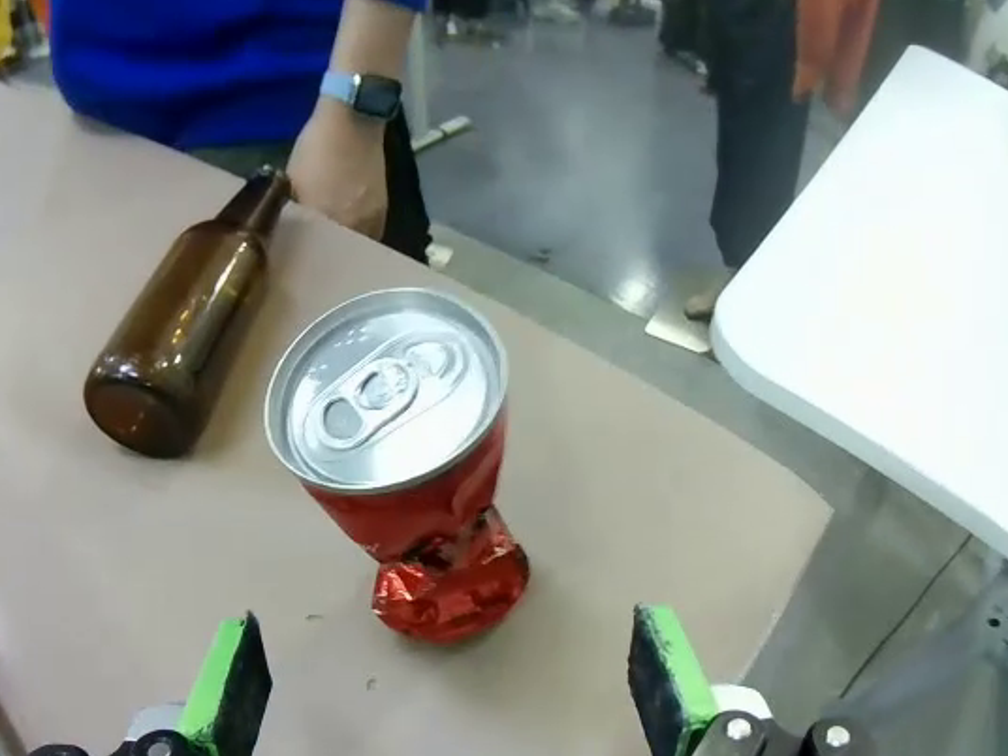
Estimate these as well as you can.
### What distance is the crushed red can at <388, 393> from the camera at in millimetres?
143 mm

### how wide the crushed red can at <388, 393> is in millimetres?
43 mm

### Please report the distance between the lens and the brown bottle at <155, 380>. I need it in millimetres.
255 mm

